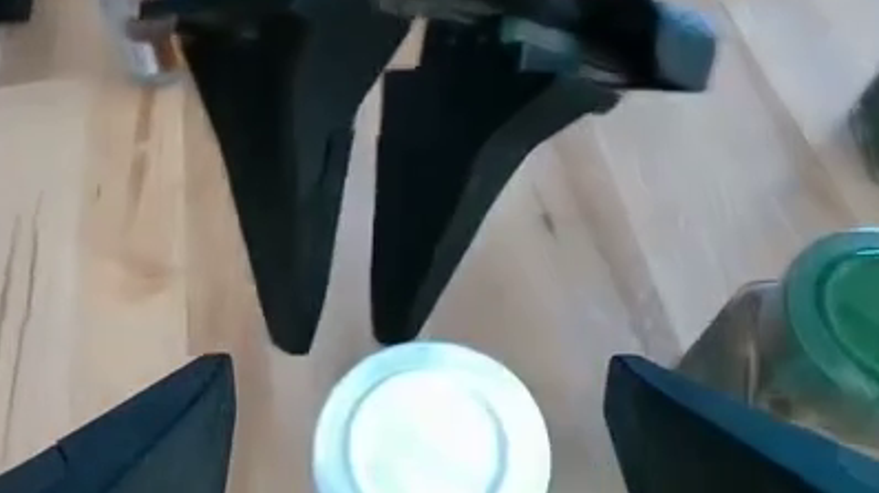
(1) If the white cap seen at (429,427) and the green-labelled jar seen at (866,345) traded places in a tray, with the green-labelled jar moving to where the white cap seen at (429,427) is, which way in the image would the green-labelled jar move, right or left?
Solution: left
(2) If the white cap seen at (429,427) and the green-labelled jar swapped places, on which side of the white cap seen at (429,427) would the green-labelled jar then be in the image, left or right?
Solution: left
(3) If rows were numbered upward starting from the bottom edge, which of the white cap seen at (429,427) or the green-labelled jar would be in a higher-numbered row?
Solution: the green-labelled jar
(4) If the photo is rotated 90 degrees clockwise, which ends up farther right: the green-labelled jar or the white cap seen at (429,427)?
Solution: the green-labelled jar
